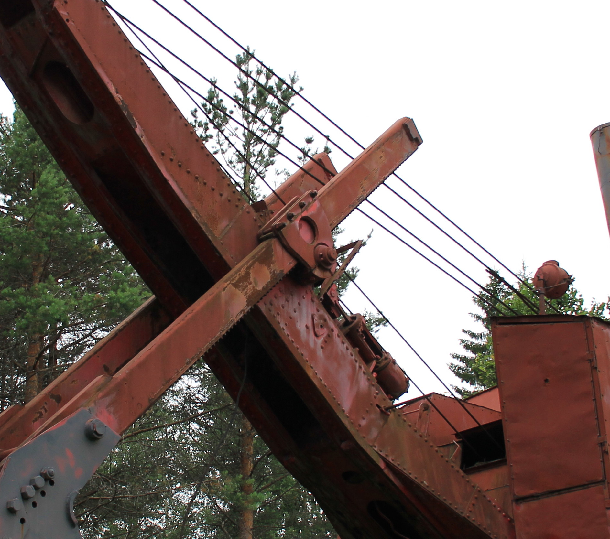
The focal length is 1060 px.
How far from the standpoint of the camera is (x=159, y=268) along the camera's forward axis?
7.39m

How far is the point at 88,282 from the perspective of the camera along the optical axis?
57.5 ft

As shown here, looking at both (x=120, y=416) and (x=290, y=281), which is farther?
(x=290, y=281)

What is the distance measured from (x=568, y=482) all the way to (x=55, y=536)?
3.93 metres

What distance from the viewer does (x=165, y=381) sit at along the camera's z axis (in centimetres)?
619

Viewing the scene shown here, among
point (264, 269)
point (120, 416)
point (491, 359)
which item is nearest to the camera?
point (120, 416)

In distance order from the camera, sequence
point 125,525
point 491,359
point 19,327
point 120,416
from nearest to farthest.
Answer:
point 120,416, point 19,327, point 125,525, point 491,359

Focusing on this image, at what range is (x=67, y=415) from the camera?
19.1 ft

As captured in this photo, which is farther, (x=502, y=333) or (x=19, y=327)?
(x=19, y=327)

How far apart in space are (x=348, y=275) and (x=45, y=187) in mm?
5014

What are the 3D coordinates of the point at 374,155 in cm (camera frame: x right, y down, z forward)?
(53, -87, 822)

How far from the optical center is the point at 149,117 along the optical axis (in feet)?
22.3

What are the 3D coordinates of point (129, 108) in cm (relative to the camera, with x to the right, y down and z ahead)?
(-109, -100, 669)

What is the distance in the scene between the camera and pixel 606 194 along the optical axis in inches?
510

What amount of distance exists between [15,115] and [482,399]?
11.1m

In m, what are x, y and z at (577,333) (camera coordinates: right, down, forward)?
(2.04, 0.48, 8.00)

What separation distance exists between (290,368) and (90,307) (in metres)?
9.29

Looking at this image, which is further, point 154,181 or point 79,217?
point 79,217

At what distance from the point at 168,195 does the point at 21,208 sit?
35.3 feet

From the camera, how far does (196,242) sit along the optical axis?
23.3ft

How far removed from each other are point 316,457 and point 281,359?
0.84 meters

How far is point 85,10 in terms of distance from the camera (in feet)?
21.8

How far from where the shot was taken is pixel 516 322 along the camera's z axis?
8.21 metres
